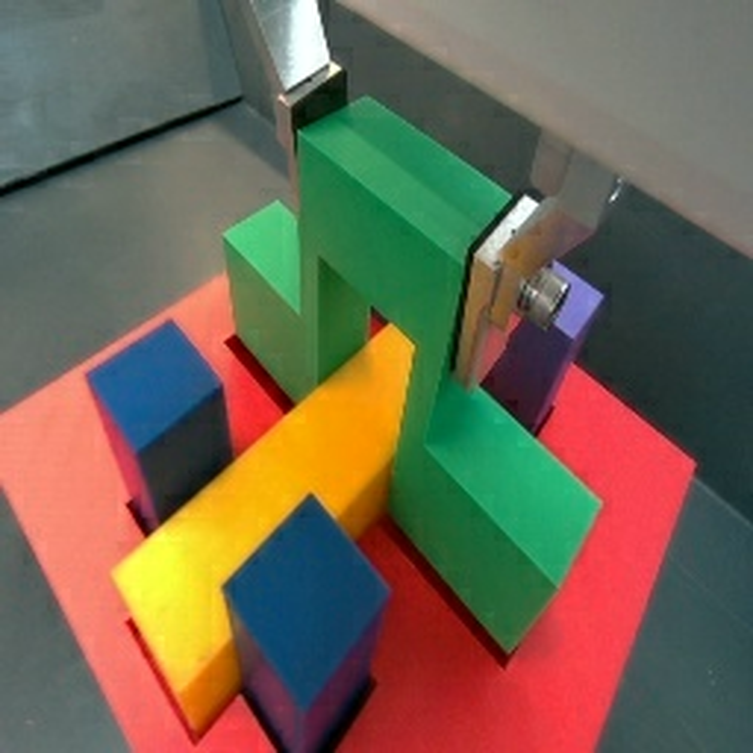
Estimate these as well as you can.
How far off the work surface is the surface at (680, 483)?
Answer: 5.5 centimetres
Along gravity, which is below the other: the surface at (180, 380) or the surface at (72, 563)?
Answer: The surface at (72, 563)
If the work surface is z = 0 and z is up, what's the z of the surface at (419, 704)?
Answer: 5.5 centimetres
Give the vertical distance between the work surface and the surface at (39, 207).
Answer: 0.0 centimetres
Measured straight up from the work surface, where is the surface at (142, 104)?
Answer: 1.8 centimetres
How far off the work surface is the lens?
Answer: 22.0 centimetres
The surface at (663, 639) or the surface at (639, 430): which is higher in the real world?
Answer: The surface at (639, 430)
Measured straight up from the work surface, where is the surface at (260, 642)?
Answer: 11.0 centimetres
